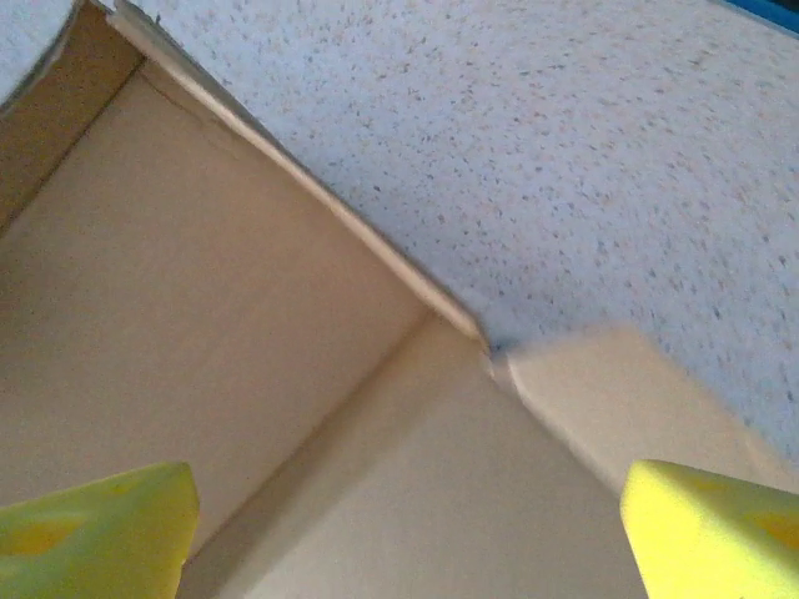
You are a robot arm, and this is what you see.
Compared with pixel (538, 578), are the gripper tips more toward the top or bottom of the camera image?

Top

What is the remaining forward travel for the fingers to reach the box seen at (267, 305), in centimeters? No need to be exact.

About 16 cm

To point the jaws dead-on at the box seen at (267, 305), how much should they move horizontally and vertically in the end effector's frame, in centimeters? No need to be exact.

7 cm left, 4 cm down

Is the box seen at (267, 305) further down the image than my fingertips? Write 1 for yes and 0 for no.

0

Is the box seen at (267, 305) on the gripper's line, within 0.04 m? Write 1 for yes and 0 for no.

0

